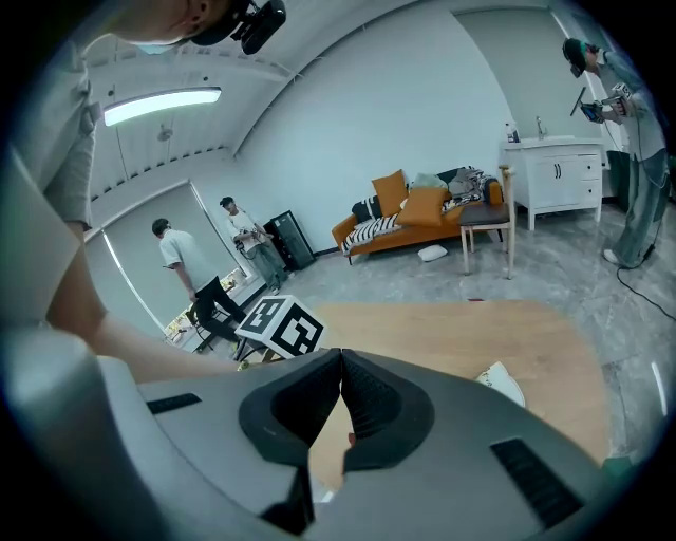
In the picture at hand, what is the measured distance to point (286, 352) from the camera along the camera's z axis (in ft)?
0.467

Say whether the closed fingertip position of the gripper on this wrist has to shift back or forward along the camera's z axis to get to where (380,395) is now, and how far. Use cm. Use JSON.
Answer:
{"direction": "back", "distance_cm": 3.7}

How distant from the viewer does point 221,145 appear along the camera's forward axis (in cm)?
211.4

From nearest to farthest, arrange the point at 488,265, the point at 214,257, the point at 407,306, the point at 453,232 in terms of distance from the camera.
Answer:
the point at 407,306
the point at 488,265
the point at 453,232
the point at 214,257

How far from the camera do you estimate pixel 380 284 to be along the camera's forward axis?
1.420m

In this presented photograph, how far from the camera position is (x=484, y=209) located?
818 mm

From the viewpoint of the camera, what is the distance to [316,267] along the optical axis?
2.581 m

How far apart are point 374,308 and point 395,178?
1701 mm

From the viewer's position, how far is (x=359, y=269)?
6.045 feet

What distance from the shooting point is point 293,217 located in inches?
103.13

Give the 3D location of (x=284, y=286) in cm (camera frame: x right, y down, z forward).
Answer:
(-92.9, 24.7, 251.7)

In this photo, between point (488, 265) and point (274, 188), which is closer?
point (488, 265)

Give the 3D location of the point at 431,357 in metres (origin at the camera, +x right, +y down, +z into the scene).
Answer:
(0.205, 0.195, 0.307)

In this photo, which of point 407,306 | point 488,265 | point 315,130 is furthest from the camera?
point 315,130

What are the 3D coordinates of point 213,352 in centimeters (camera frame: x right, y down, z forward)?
(-175.0, 110.8, 169.9)

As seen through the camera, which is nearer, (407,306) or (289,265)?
(407,306)

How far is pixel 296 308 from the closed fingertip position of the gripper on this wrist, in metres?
0.079

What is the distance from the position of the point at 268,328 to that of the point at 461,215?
1278 mm

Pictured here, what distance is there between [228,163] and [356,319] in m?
3.722

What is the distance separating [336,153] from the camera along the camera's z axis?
5.960 feet

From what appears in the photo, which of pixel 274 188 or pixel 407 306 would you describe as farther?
pixel 274 188

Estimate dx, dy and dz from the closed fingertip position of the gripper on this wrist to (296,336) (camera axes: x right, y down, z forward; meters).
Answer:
(-0.040, 0.015, 0.050)

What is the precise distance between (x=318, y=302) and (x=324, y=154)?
1.948 meters

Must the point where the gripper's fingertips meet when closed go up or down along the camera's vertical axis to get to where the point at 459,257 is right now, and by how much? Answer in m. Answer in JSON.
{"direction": "up", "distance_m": 0.179}

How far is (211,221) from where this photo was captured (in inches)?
88.78

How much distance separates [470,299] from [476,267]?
0.347 m

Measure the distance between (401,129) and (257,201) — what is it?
2.822 metres
